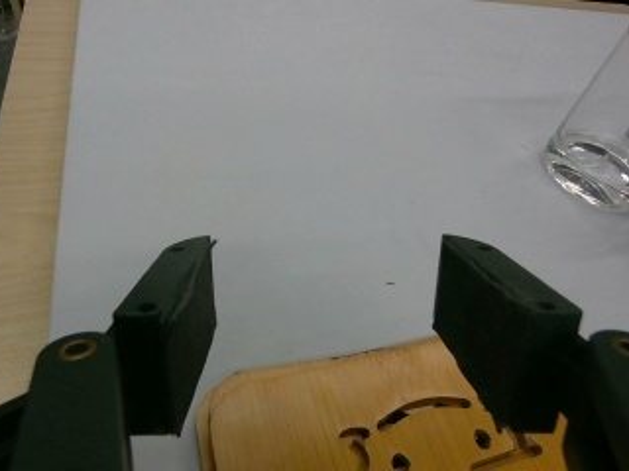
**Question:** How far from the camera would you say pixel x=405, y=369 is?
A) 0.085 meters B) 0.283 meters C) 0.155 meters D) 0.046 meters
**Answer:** C

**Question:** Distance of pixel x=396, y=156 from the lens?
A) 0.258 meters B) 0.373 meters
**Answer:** A

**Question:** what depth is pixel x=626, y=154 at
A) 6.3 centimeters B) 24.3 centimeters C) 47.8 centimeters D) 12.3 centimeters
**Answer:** B

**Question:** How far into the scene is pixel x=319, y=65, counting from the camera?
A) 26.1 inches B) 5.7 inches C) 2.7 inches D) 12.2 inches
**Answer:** D

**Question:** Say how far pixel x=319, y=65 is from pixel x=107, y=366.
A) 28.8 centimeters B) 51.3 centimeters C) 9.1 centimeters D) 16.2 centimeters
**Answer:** A

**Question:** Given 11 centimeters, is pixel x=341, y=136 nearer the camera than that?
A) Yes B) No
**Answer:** B

